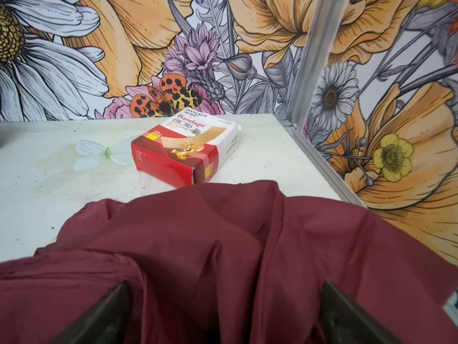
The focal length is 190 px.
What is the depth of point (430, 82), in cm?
23.3
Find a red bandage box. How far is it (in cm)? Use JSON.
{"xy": [181, 152], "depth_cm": 25.1}
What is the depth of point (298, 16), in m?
0.369
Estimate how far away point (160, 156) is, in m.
0.245
